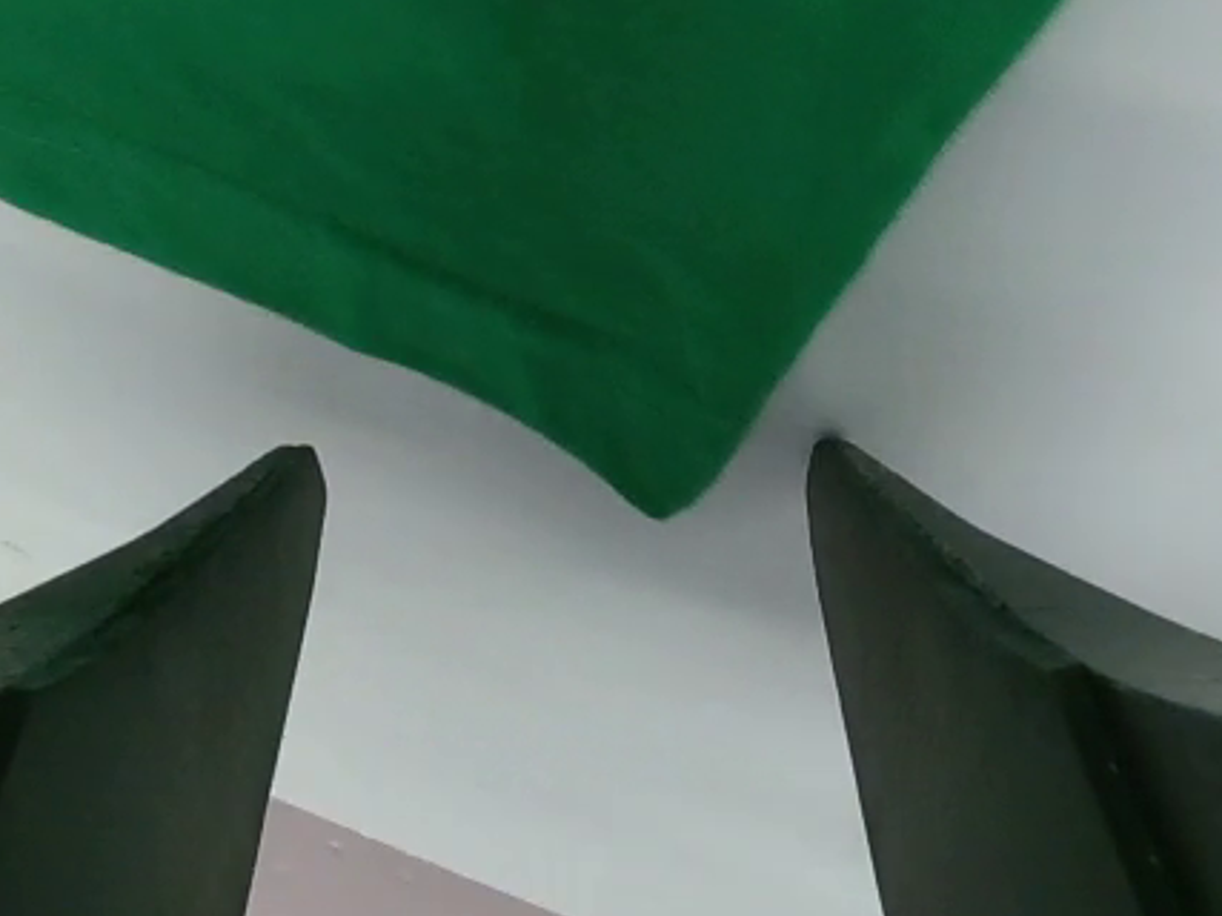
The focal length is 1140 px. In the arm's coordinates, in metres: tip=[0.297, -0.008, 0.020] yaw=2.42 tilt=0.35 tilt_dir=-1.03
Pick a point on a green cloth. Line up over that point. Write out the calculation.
Green cloth: pixel (513, 12)
Where the gripper would land: (584, 407)
Offset right in the image ≈ -0.008 m
Offset up in the image ≈ 0.058 m
Image right, in the arm's axes = (cos(yaw), sin(yaw)) = (cos(2.42), sin(2.42)) = (-0.751, 0.661)
Image up, in the arm's axes = (-sin(yaw), cos(yaw)) = (-0.661, -0.751)
Move = offset right · image right + offset up · image up = -0.008 · (-0.751, 0.661) + 0.058 · (-0.661, -0.751) = (-0.032, -0.049) m
New position = tip + move = (0.297, -0.008) + (-0.032, -0.049) = (0.265, -0.057) m
Length of the move = √((-0.032)² + (-0.049)²) = 0.059 m
Lined up before moving (within 0.02 m)? 0.059 ≥ 0.02, so no
